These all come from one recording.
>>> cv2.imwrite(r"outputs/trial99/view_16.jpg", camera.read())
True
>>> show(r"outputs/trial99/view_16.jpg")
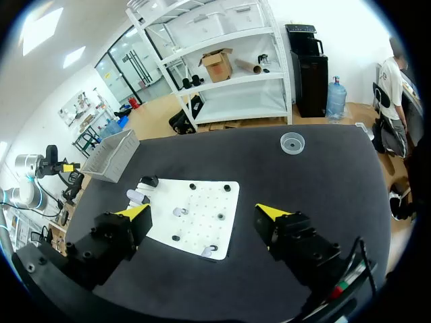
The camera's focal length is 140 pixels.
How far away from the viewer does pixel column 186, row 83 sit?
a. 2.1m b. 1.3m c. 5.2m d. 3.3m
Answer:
b
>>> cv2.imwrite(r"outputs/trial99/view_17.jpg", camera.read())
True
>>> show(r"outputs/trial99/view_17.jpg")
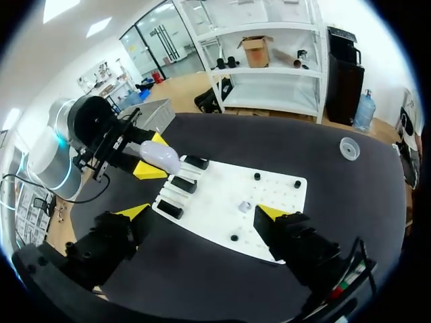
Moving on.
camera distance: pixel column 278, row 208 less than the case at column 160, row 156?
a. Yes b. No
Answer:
b
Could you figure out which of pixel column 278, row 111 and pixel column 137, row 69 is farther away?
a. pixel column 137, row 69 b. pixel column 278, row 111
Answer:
a
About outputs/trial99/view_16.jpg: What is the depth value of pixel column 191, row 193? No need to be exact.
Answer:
0.3m
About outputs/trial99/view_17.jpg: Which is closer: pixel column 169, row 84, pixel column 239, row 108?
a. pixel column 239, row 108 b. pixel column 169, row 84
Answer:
a
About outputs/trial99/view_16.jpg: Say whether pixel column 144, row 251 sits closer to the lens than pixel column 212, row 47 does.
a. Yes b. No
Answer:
a
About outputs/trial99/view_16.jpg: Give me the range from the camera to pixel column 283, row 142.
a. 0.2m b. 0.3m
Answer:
b
